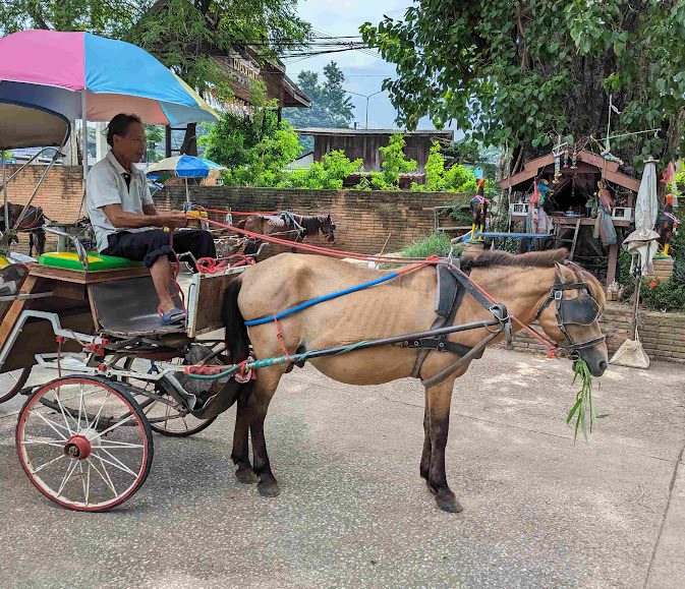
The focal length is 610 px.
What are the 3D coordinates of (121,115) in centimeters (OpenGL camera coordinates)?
(-148, 120, -407)

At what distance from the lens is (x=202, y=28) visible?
16828mm

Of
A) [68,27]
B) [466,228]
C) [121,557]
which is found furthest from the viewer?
[68,27]

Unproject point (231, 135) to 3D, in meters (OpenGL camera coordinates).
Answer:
(-3.73, 5.34, -20.38)

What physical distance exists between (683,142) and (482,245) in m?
3.16

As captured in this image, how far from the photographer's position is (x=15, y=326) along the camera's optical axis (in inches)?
158

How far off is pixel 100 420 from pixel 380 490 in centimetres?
196

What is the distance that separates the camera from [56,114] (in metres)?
4.75

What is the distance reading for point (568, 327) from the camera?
12.1 ft

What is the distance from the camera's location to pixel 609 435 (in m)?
5.27

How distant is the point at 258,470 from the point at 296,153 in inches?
737

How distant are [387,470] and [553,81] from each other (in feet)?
22.8

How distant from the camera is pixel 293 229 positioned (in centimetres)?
1378

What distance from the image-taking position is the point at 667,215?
8.56 metres

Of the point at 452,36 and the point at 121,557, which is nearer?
the point at 121,557

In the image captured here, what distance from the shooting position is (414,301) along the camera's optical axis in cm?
383

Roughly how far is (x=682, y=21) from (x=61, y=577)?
6.98 meters

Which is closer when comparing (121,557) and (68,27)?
(121,557)

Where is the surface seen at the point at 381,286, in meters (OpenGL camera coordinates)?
(0.25, 0.05, -3.86)

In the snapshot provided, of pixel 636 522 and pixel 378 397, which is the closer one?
pixel 636 522

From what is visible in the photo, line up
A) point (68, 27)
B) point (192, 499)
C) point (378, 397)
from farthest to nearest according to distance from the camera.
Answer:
point (68, 27) → point (378, 397) → point (192, 499)

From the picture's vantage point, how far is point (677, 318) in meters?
7.68

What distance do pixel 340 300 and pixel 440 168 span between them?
1846 centimetres
